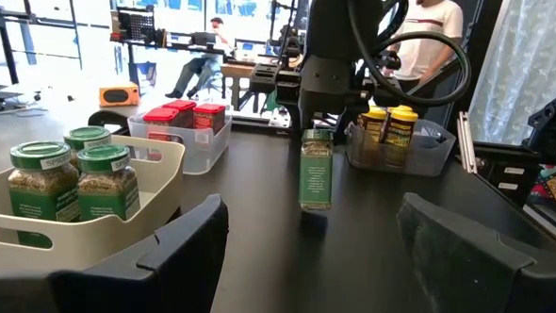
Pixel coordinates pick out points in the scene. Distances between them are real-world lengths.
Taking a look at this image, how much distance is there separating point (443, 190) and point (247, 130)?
17.53 inches

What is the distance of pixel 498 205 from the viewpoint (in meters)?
0.518

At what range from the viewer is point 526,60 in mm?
2192

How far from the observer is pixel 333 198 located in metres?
0.488

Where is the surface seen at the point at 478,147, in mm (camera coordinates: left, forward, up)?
(-469, 699, 21)

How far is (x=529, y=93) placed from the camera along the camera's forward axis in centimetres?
220.4

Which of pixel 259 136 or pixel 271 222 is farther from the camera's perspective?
pixel 259 136

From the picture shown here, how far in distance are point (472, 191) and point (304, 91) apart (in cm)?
44.3

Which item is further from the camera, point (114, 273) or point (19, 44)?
point (19, 44)

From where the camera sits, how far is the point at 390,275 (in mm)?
344

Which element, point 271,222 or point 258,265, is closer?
point 258,265

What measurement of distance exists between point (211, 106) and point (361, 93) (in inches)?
14.44

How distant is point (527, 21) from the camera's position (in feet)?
7.106

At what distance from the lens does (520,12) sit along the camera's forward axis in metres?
2.205

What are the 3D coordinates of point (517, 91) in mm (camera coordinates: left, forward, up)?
(-1840, 2279, 496)

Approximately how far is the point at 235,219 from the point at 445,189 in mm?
396

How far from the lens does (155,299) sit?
5.8 centimetres

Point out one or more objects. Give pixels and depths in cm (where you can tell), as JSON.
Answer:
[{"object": "person", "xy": [433, 24]}, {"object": "jar", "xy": [315, 169], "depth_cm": 38.5}]
